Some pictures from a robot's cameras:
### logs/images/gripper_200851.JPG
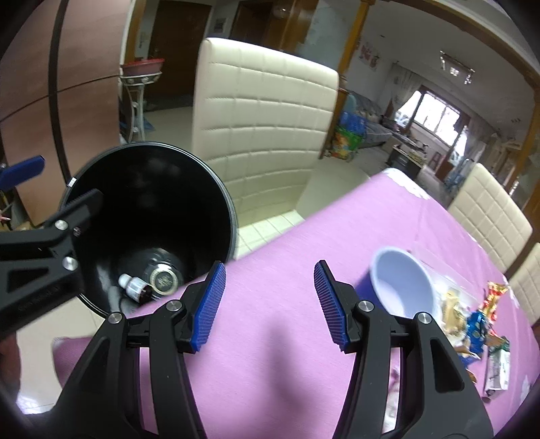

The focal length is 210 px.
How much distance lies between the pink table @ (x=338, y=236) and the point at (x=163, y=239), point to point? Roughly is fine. 30 cm
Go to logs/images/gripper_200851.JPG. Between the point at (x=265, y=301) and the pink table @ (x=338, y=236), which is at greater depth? the pink table @ (x=338, y=236)
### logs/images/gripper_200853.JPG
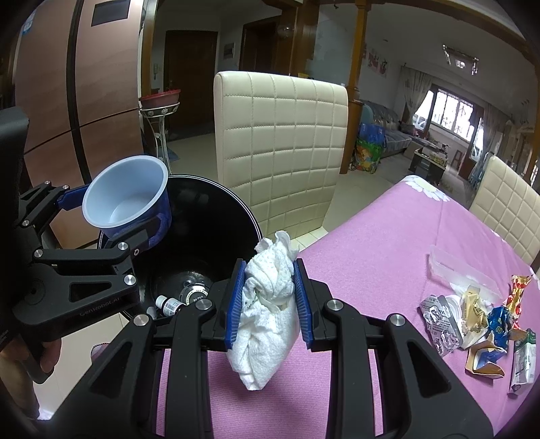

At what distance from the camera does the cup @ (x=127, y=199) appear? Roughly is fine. 18 cm
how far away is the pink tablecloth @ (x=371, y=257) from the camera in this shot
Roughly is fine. 24 cm
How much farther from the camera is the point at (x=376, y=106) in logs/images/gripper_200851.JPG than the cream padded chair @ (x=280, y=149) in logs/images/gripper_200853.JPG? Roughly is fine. 377 cm
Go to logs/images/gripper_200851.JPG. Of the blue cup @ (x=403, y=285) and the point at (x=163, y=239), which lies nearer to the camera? the blue cup @ (x=403, y=285)
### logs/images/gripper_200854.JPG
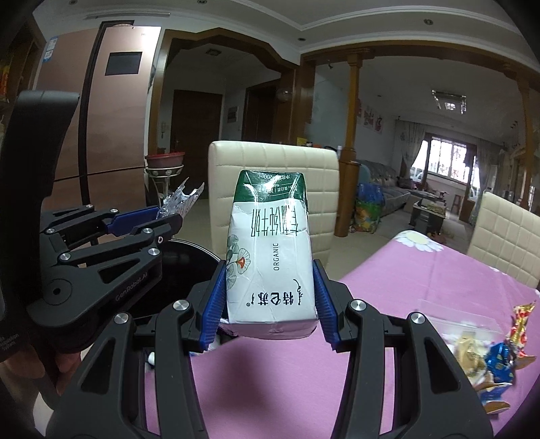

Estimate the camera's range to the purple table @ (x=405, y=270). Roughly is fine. 33 cm
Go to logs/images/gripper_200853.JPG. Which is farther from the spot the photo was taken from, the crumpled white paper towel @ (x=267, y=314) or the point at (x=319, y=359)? the point at (x=319, y=359)
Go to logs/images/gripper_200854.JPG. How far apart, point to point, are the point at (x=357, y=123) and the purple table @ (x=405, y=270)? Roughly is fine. 395 cm
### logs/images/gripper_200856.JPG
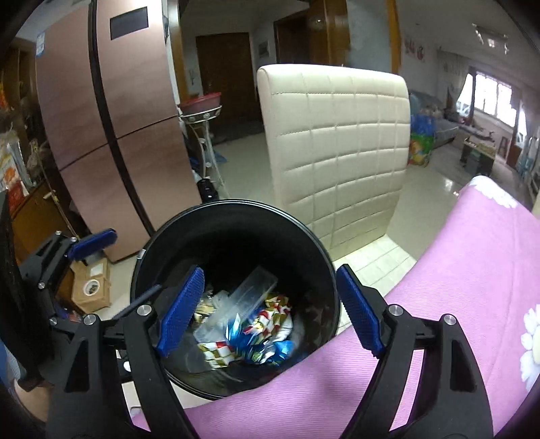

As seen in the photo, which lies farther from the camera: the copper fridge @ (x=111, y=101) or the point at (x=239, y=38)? the point at (x=239, y=38)
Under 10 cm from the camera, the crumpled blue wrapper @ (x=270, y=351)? no
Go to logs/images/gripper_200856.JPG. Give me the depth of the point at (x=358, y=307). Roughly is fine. 8 cm
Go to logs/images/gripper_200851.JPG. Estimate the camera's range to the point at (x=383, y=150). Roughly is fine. 377 cm
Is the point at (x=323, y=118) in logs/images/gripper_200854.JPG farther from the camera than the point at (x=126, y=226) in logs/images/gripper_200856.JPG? yes
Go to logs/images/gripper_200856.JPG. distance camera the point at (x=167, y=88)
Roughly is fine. 85 cm
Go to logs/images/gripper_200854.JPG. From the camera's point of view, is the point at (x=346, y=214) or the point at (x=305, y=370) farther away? the point at (x=346, y=214)
